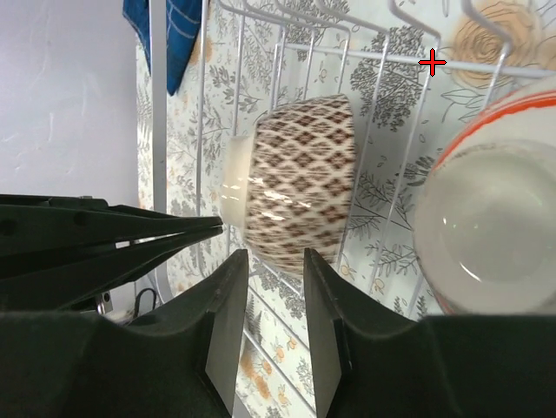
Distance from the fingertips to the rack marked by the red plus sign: 0.144 meters.
